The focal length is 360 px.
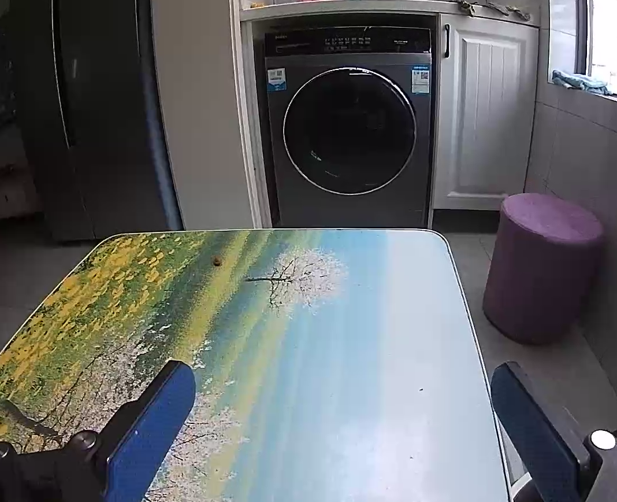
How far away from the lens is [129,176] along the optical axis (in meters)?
1.373

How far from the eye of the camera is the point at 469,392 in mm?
259

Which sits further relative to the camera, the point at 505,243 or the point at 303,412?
the point at 505,243

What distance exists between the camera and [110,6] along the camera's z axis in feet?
3.371

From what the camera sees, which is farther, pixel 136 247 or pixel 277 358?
pixel 136 247

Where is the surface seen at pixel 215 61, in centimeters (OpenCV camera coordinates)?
(-34.0, -66.3, 109.3)

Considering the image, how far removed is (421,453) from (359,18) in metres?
1.295

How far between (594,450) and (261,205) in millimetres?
1437

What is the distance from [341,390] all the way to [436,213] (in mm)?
1328

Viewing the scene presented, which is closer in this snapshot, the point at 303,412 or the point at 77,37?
the point at 303,412

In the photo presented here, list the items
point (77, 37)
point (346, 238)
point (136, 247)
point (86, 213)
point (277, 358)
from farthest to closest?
point (86, 213) → point (77, 37) → point (136, 247) → point (346, 238) → point (277, 358)

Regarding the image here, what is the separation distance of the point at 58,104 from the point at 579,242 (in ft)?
6.713

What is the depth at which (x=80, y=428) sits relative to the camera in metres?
0.251

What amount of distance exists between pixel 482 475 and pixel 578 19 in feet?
4.821

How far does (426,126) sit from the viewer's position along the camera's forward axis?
3.913ft

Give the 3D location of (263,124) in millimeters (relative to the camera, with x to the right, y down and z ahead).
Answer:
(-178, -484, 1304)

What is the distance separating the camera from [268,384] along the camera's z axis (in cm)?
29.4

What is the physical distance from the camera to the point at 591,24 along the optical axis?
779 mm

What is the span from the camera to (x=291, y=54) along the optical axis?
1128mm

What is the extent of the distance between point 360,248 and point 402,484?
31.9 cm

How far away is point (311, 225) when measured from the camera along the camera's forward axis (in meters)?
1.450

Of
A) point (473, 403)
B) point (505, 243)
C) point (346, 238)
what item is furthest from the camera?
point (505, 243)

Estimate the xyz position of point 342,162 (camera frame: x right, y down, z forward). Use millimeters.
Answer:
(124, -329, 1295)
